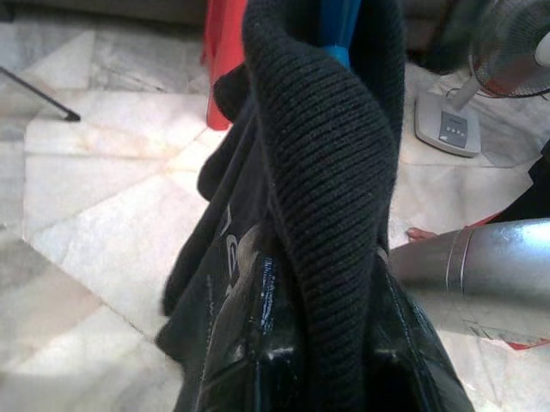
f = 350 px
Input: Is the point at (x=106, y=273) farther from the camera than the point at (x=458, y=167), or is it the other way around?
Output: the point at (x=458, y=167)
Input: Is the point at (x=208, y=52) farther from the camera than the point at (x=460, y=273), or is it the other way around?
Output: the point at (x=208, y=52)
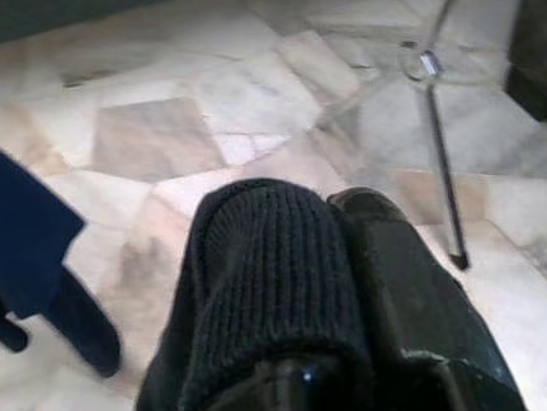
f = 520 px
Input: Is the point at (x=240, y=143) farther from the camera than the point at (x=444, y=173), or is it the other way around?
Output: the point at (x=240, y=143)
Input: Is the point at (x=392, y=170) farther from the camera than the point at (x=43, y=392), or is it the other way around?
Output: the point at (x=392, y=170)
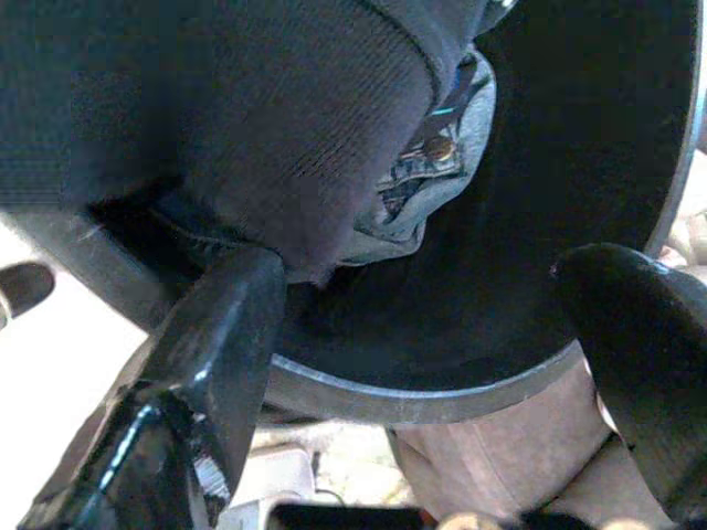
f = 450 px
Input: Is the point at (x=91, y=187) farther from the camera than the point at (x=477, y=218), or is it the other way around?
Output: the point at (x=477, y=218)
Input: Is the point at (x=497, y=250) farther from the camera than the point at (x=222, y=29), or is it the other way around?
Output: the point at (x=497, y=250)
